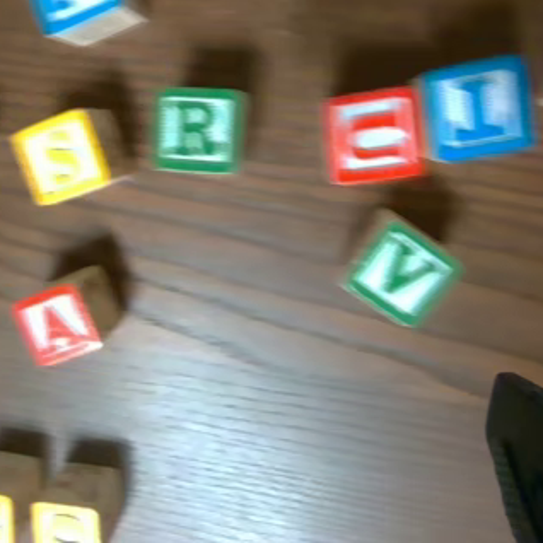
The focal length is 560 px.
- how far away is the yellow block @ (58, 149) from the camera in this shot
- About 21.0 cm
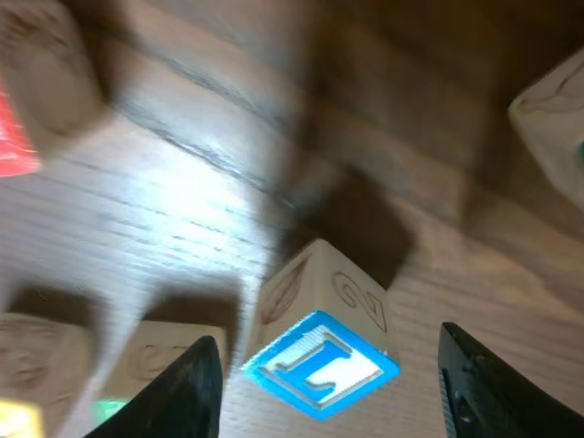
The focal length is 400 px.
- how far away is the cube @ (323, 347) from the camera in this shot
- About 9.5 cm
